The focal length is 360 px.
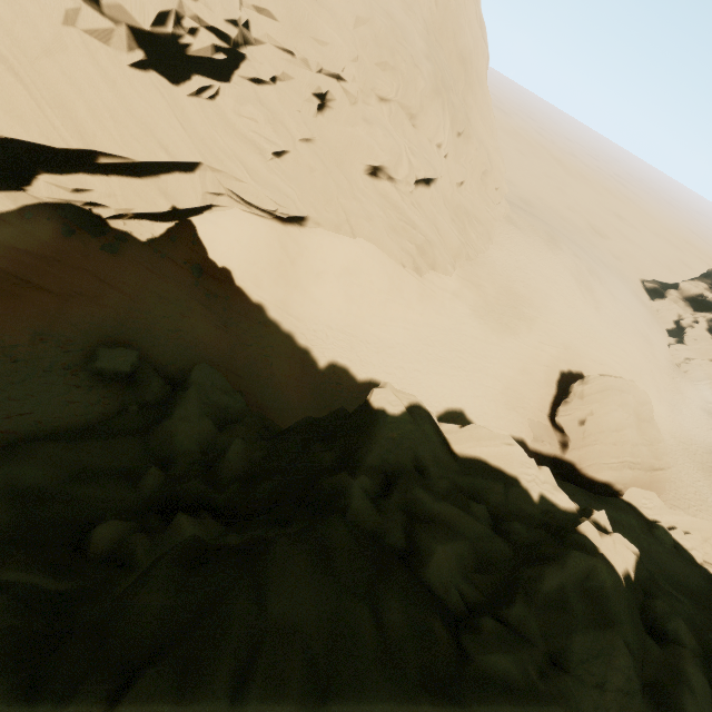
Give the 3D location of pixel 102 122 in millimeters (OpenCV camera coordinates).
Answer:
(-9981, -9191, 14039)

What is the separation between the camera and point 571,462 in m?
26.3

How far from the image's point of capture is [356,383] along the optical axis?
23.2 metres

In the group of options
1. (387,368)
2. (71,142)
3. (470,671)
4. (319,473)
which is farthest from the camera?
(387,368)

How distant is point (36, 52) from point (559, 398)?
3642cm

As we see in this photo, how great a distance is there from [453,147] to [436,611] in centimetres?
3284

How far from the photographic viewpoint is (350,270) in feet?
81.5

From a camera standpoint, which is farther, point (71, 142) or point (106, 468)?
point (71, 142)

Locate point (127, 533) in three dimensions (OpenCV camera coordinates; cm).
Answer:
(-552, 428, 859)

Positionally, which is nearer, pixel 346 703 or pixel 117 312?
pixel 346 703

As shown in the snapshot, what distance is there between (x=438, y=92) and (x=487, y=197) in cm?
1388

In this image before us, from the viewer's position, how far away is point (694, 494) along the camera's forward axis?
3272 cm

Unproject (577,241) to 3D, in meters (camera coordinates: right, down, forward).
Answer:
(45.74, -23.50, 73.38)

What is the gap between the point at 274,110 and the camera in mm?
19344

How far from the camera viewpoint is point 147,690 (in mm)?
3061

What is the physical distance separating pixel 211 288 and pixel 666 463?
34.4 m

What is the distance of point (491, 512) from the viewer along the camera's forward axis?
8562 millimetres

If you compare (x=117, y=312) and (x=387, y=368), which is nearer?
(x=117, y=312)

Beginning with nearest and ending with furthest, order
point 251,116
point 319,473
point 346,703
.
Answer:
point 346,703 → point 319,473 → point 251,116

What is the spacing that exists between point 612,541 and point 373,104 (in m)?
24.6

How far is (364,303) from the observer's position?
83.9 feet

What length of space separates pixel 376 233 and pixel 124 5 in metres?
16.2

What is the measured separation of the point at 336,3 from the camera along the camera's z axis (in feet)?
60.6
